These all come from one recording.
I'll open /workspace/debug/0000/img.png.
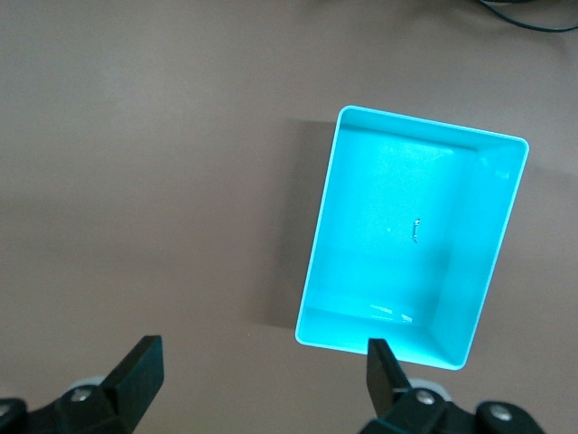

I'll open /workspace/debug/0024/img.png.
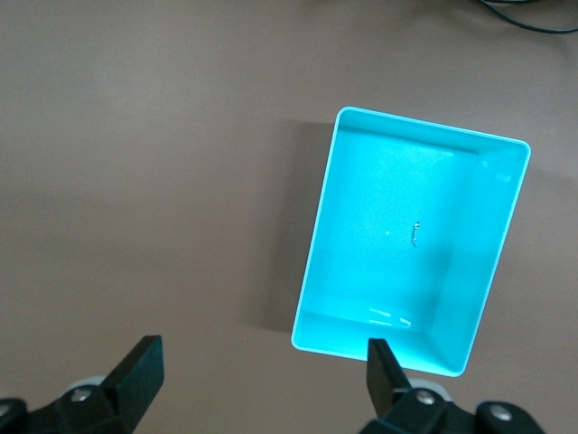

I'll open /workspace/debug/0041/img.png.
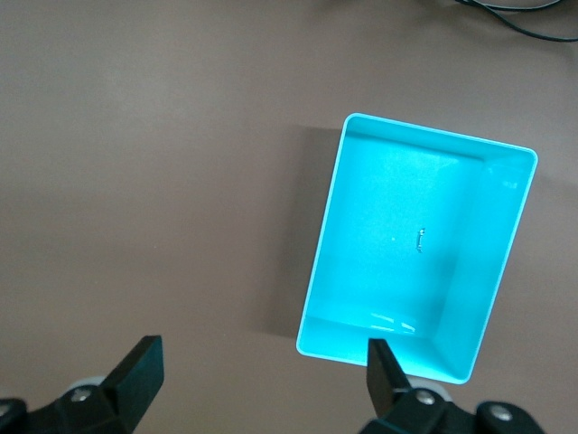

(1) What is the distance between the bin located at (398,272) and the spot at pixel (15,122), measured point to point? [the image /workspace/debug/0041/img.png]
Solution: They're about 63.5 cm apart.
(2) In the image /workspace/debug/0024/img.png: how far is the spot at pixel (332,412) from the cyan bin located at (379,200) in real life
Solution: They're about 37.3 cm apart.
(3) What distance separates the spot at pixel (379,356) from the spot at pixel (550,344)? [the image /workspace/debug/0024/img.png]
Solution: Around 61.3 cm, point to point.
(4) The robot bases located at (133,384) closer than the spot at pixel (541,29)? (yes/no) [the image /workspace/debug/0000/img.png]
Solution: yes
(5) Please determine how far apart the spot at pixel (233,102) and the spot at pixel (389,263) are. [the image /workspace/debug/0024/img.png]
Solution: roughly 34.4 cm
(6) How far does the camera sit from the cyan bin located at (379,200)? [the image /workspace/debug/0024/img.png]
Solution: Roughly 53.8 cm.
